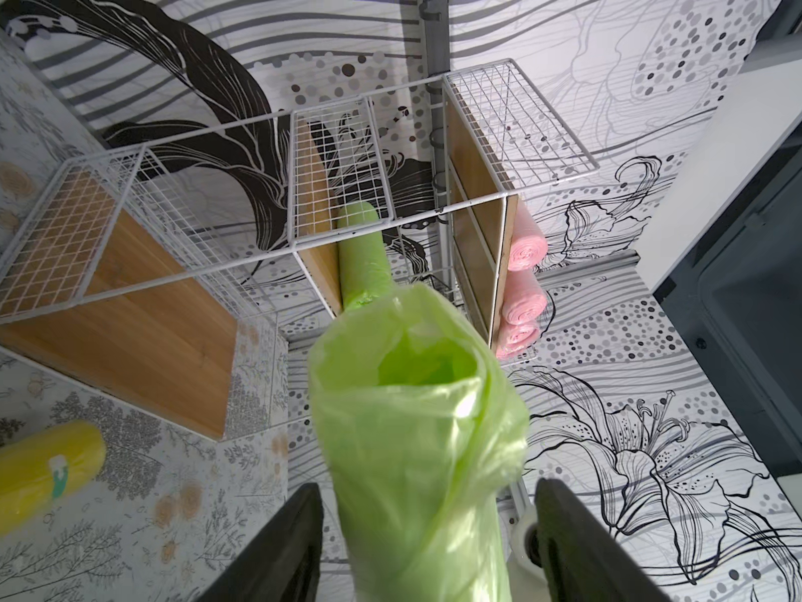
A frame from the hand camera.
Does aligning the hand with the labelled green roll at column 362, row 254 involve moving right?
no
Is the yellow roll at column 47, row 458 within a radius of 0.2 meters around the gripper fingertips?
no
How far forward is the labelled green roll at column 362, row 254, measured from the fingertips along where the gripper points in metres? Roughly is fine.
Around 0.25 meters to go.
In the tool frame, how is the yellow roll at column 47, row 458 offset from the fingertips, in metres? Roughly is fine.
Go 0.26 meters to the left, 0.11 meters down and 0.10 meters forward.
